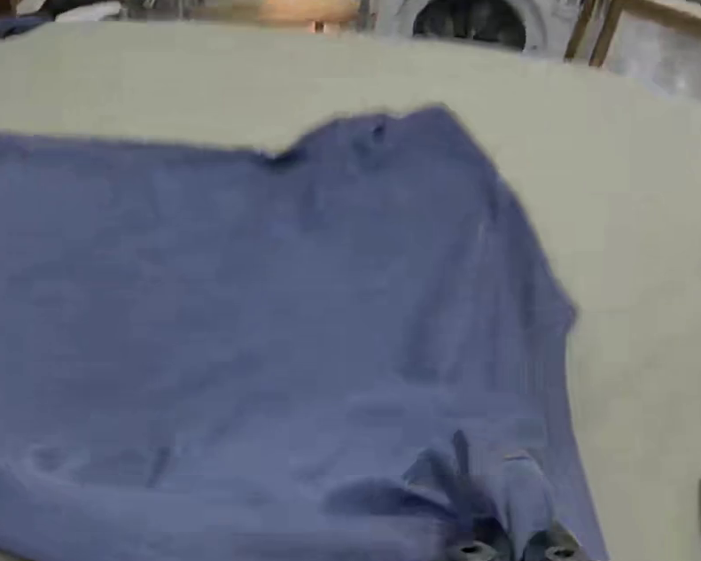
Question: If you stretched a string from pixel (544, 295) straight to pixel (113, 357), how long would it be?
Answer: ~11.6 inches

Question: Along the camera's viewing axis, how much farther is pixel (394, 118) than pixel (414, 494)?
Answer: ~12.2 inches

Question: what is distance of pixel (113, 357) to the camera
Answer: ~12.3 inches

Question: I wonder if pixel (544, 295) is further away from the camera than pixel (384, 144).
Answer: No

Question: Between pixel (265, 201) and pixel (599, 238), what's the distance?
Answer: ~12.0 inches

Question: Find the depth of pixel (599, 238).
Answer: ~16.6 inches

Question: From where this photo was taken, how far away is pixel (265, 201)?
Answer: ~17.4 inches

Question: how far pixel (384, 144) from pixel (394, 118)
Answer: ~1.6 inches

